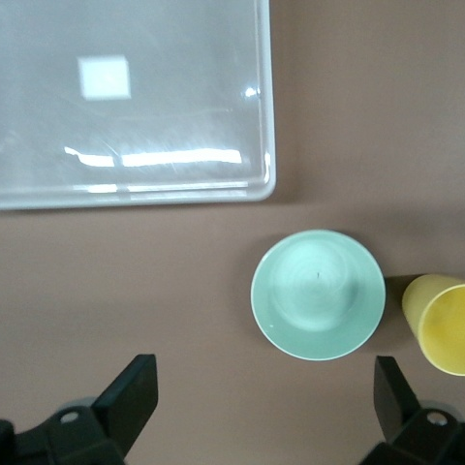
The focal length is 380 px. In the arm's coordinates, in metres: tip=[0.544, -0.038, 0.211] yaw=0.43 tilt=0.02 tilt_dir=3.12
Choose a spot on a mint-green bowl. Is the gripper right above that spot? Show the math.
Mint-green bowl: pixel (317, 285)
Going straight down, the gripper lands at: (281, 281)
Offset right in the picture ≈ 0.035 m
Offset up in the picture ≈ -0.005 m
Picture right, in the arm's axes = (cos(yaw), sin(yaw)) = (cos(0.43), sin(0.43)) = (0.909, 0.417)
Picture up, in the arm's axes = (-sin(yaw), cos(yaw)) = (-0.417, 0.909)
Move = offset right × picture right + offset up × picture up = 0.035 × (0.909, 0.417) + (-0.005) × (-0.417, 0.909) = (0.034, 0.010) m
Goal = tip + move = (0.544, -0.038) + (0.034, 0.010) = (0.578, -0.028) m
Length of the move = √(0.034² + 0.010²) = 0.035 m
Lined up (within 0.02 m)? 0.035 ≥ 0.02, so no
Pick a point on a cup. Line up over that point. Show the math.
Cup: pixel (461, 320)
Going straight down, the gripper lands at: (281, 281)
Offset right in the picture ≈ 0.172 m
Offset up in the picture ≈ -0.037 m
Picture right, in the arm's axes = (cos(yaw), sin(yaw)) = (cos(0.43), sin(0.43)) = (0.909, 0.417)
Picture up, in the arm's axes = (-sin(yaw), cos(yaw)) = (-0.417, 0.909)
Move = offset right × picture right + offset up × picture up = 0.172 × (0.909, 0.417) + (-0.037) × (-0.417, 0.909) = (0.172, 0.038) m
Goal = tip + move = (0.544, -0.038) + (0.172, 0.038) = (0.716, 0.000) m
Length of the move = √(0.172² + 0.038²) = 0.176 m
Lined up before the move (within 0.02 m)? 0.176 ≥ 0.02, so no
